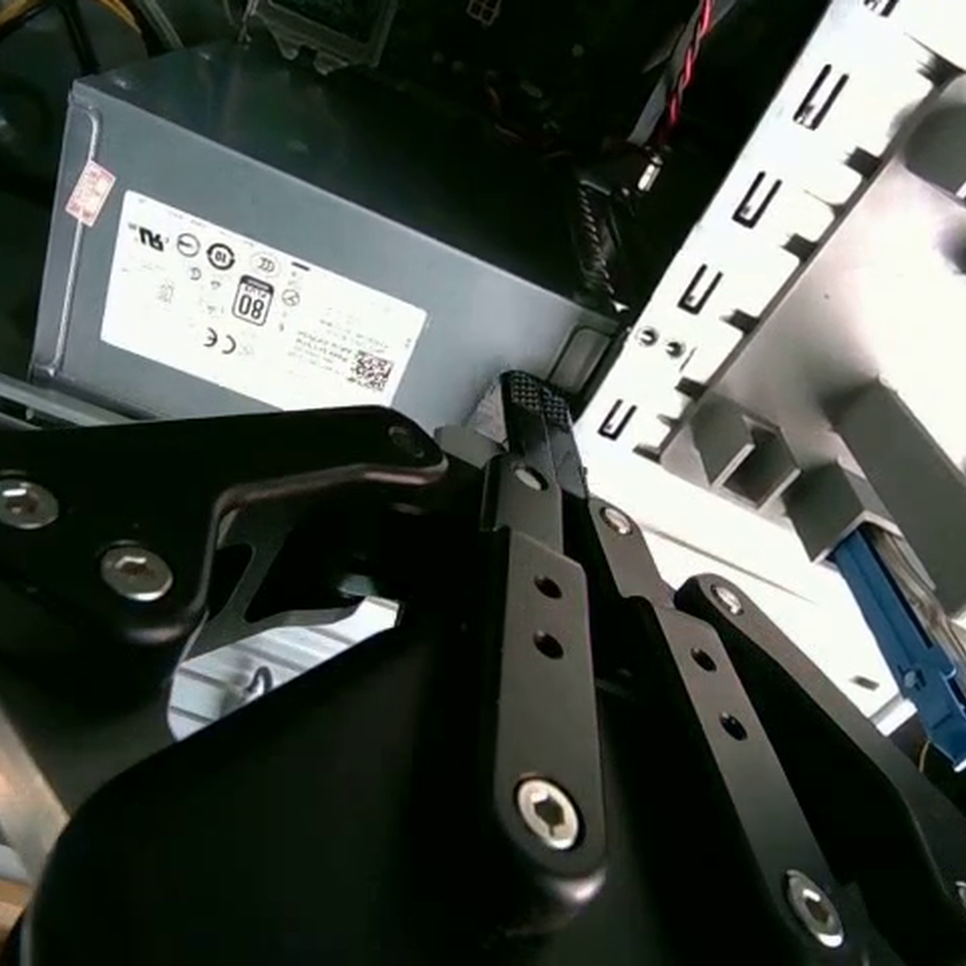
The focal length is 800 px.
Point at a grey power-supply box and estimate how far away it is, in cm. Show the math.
Pixel: (282, 236)
Edges: (53, 225), (569, 247)
Size in the image = √((569 − 53)² + (247 − 225)²) = 516 px
True size ≈ 13.6 cm
Depth = focal length × true size / size in the image = 800 × 13.6 / 516 = 21.1 cm
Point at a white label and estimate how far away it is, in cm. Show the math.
Pixel: (210, 302)
Edges: (112, 263), (399, 380)
Size in the image = √((399 − 112)² + (380 − 263)²) = 310 px
True size ≈ 7.7 cm
Depth = focal length × true size / size in the image = 800 × 7.7 / 310 = 19.9 cm
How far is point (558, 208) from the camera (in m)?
0.267
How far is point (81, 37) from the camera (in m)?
0.301
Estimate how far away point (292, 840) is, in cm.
6.0
